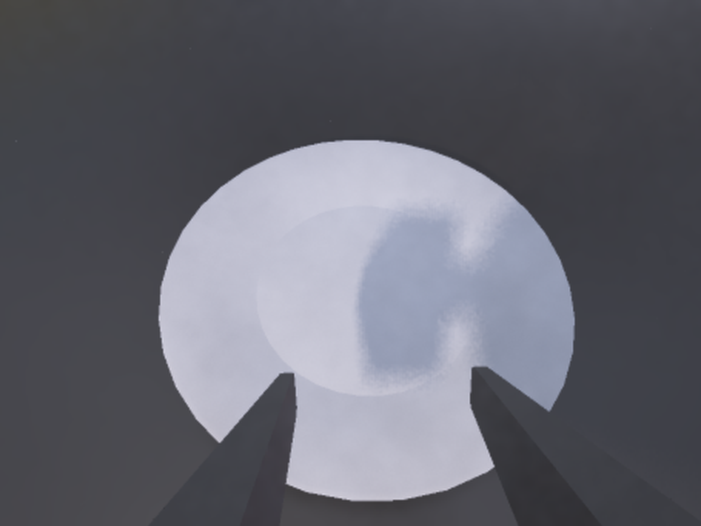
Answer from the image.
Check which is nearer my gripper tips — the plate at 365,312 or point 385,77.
the plate at 365,312
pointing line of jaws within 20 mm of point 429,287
no
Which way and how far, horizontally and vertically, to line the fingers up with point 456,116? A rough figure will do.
right 86 mm / up 113 mm
